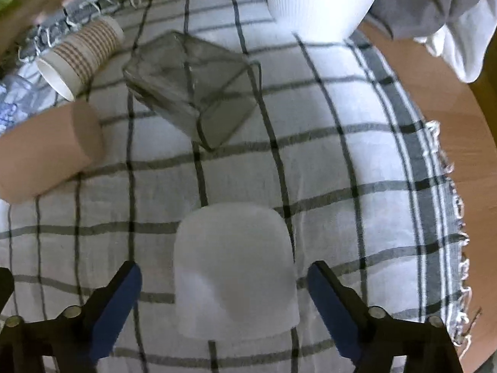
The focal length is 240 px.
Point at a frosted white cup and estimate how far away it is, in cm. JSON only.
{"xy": [233, 263], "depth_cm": 10.4}
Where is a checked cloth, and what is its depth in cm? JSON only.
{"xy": [335, 147], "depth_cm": 17.0}
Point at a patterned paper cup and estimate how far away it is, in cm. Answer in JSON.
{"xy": [68, 67], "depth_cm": 16.8}
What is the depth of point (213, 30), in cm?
21.6
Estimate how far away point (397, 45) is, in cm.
19.7
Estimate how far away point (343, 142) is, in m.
0.170
